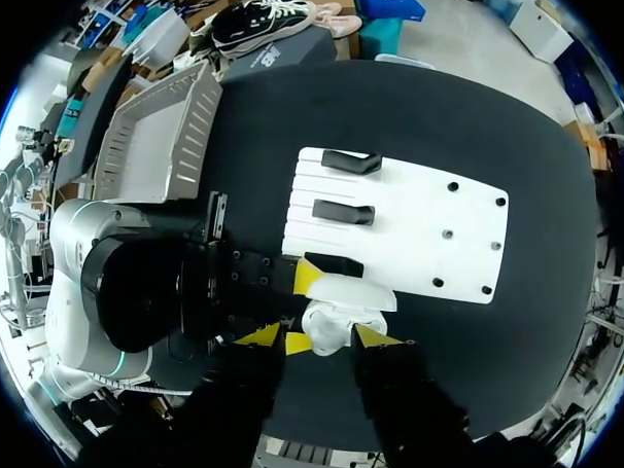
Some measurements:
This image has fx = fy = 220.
the point at <282, 270> camera distance (centimetres):
12.5
camera range to the point at <290, 217> (centimetres):
27.4
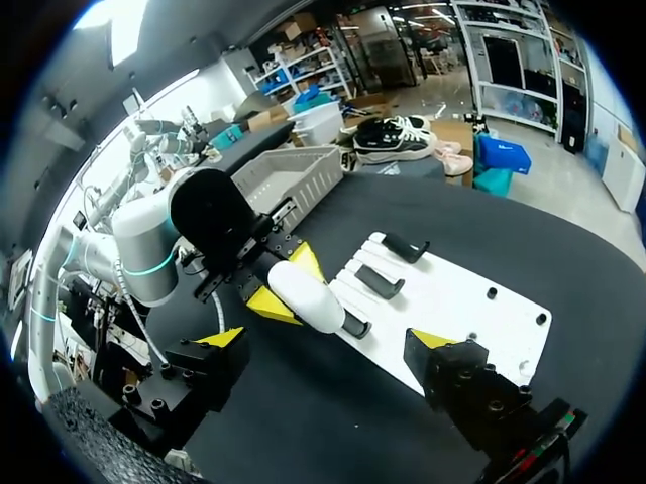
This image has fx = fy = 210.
the point at <495, 236> camera distance (centimetres):
24.7
camera range to the point at <485, 158> (centimetres):
86.7
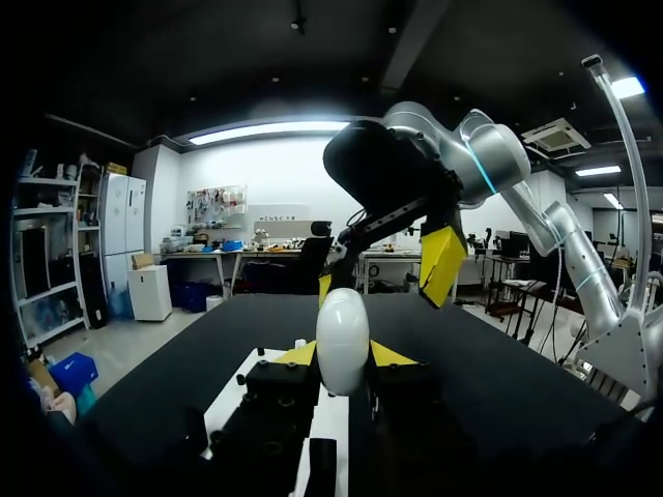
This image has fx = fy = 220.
the point at <507, 322> camera distance (centimetres):
205.8
camera range to the point at <414, 261> (centimetres):
228.6
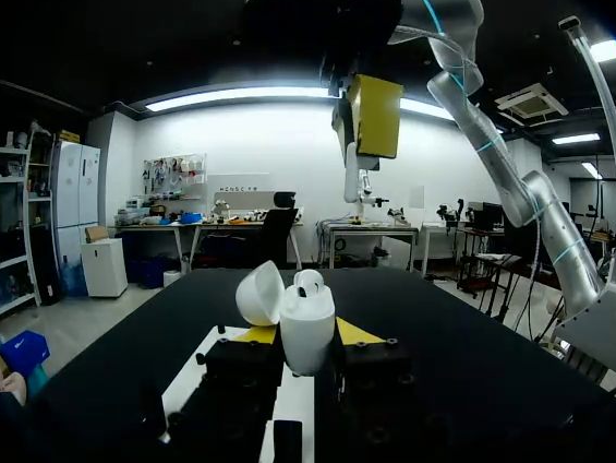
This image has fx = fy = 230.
the point at <140, 204> camera distance (centimetres):
285.1
camera range to the point at <243, 234> (centimetres):
265.7
